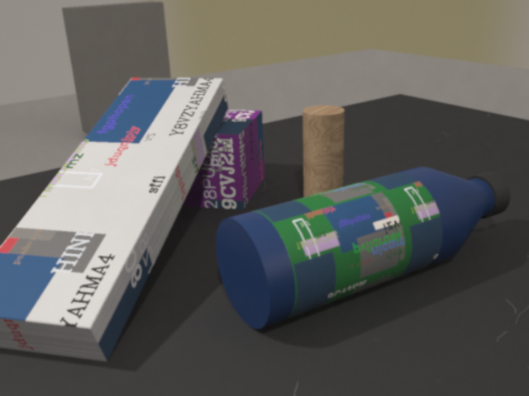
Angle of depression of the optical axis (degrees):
23
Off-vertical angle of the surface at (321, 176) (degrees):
0
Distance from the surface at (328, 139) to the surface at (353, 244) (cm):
12.7
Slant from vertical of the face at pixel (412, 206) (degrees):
46
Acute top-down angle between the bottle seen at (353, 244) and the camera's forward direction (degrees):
61
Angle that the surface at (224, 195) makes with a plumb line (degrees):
0
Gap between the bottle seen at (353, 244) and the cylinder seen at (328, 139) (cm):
5.0
